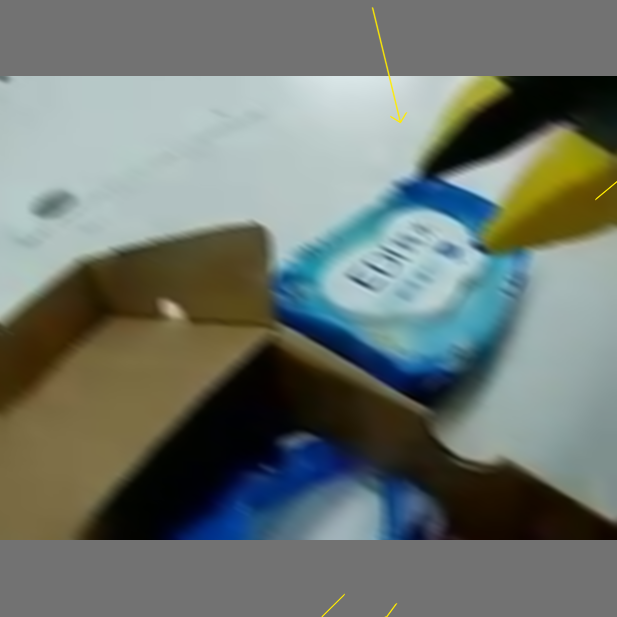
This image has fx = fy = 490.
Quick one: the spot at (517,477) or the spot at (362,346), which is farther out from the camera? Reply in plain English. Of the pair the spot at (362,346) and the spot at (517,477), the one farther out is the spot at (362,346).
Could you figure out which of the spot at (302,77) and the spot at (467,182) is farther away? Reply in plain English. Between the spot at (302,77) and the spot at (467,182), the more distant from the lens is the spot at (302,77).
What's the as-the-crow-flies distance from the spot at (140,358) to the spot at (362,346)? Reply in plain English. The direct distance between the spot at (140,358) and the spot at (362,346) works out to 10.4 cm.
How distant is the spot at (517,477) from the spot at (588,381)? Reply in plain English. In the real scene, the spot at (588,381) and the spot at (517,477) are separated by 17.7 cm, point to point.
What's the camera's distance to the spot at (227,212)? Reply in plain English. The camera sees the spot at (227,212) at a depth of 37.5 cm.
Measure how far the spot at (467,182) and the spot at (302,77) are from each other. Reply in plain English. The distance of the spot at (467,182) from the spot at (302,77) is about 30.9 cm.
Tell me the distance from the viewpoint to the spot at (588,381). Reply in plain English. The spot at (588,381) has a depth from the camera of 27.1 cm.
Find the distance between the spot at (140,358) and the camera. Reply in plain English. Looking through the camera, the spot at (140,358) is about 20.0 cm away.
